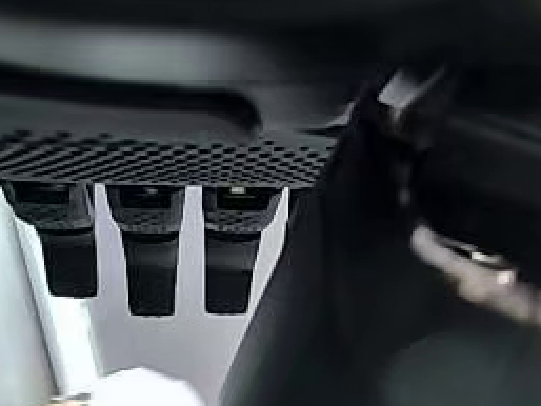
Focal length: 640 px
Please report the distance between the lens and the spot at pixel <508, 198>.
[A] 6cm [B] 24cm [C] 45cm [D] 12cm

[A]

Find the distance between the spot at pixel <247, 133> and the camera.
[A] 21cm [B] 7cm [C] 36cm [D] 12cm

[B]

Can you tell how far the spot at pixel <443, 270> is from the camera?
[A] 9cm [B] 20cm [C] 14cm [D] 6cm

[D]

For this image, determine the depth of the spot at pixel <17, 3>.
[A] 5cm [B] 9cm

[A]

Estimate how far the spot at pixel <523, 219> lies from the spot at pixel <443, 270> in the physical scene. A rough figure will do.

1cm.

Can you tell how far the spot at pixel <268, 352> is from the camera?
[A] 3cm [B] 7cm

[B]

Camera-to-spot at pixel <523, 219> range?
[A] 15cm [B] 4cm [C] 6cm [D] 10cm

[C]

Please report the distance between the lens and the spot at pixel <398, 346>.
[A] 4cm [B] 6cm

[B]

